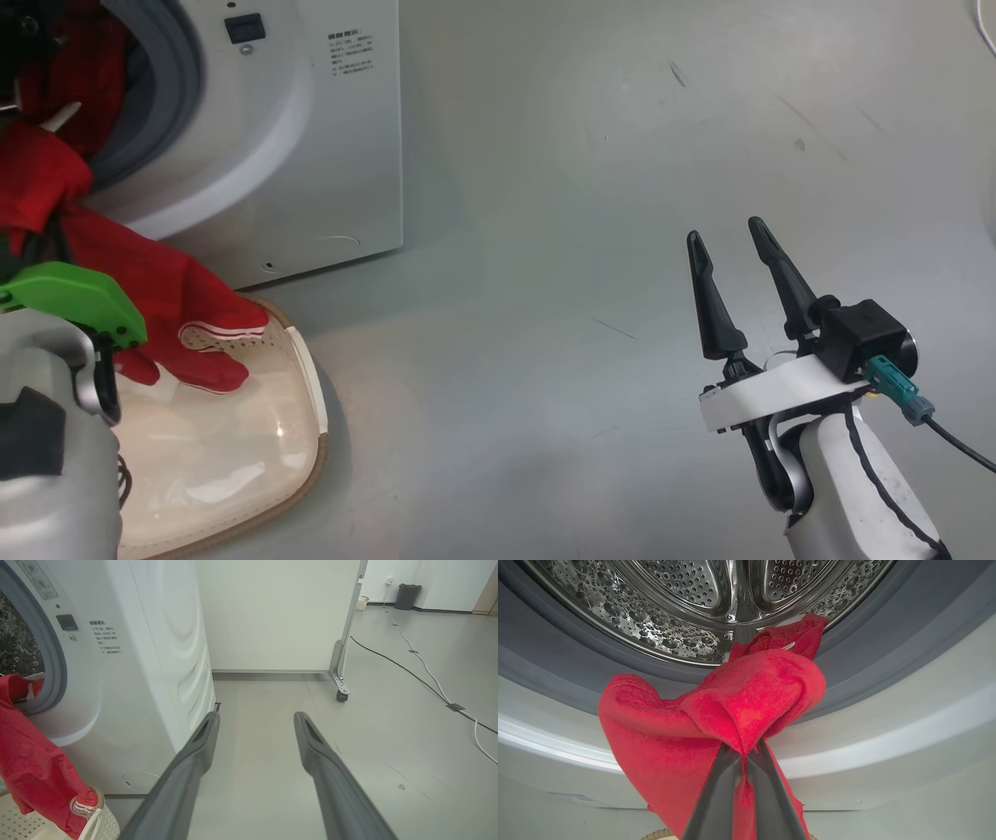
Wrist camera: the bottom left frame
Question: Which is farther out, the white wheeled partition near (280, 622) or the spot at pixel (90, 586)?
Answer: white wheeled partition near (280, 622)

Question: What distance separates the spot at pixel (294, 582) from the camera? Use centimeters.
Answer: 70.6

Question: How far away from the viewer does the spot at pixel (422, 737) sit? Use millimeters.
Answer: 657

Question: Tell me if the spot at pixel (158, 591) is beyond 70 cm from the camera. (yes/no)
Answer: no

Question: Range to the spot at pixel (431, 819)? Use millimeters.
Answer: 446

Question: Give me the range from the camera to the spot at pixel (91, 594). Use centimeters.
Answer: 22.7

